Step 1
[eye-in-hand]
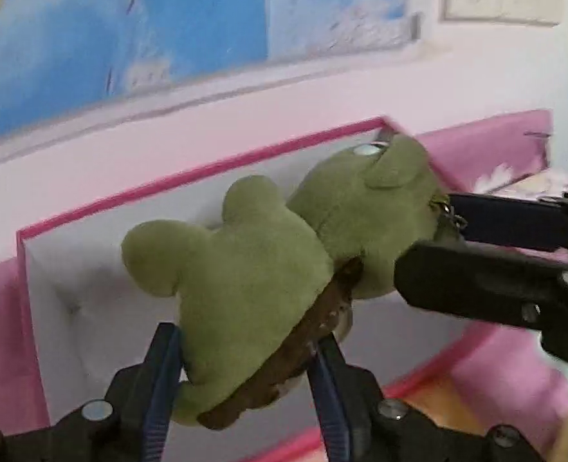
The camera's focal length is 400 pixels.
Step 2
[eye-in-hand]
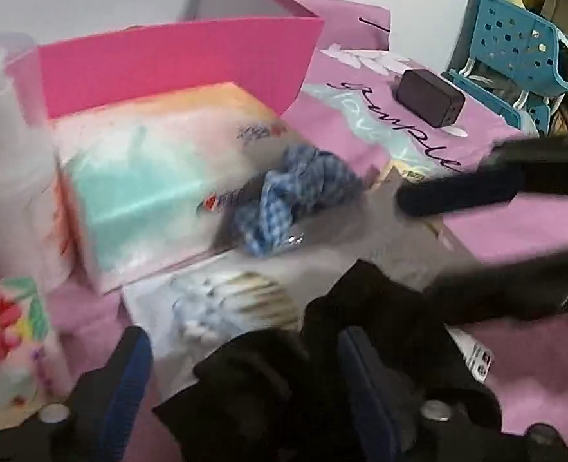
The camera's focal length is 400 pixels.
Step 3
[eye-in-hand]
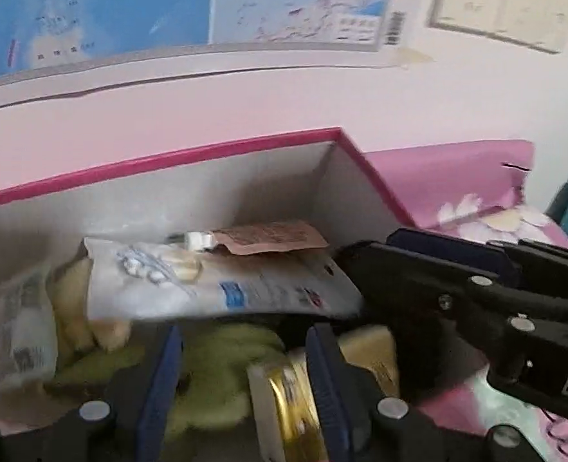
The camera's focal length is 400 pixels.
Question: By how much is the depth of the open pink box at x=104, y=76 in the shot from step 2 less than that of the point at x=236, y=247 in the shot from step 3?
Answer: 5.7 cm

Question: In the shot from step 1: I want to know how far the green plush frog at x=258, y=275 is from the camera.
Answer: ~10.3 cm

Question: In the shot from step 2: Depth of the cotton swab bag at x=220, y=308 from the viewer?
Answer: ~15.3 cm

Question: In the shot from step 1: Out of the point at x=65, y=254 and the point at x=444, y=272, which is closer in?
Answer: the point at x=444, y=272

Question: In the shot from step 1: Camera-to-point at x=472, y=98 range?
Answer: ~38.6 cm

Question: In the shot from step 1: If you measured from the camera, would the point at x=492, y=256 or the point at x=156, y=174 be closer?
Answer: the point at x=492, y=256

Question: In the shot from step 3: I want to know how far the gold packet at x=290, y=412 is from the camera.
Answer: ~15.4 cm

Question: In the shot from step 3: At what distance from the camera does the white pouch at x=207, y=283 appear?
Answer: ~19.4 cm

